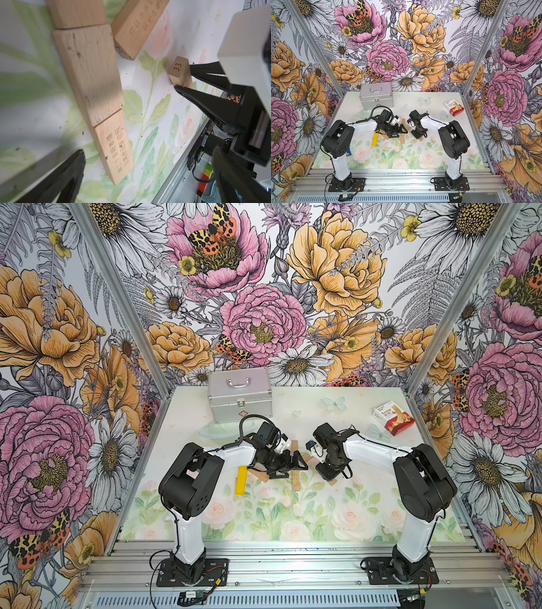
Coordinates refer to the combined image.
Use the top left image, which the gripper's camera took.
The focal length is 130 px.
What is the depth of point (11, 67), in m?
0.063
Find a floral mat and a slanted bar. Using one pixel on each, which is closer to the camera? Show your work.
Floral mat: at (149, 124), depth: about 17.1 cm
Slanted bar: at (143, 12), depth: about 9.8 cm
Compare the depths: 9.8 < 17.1
Closer to the camera: slanted bar
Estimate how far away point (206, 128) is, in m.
0.424
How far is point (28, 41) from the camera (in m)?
0.065
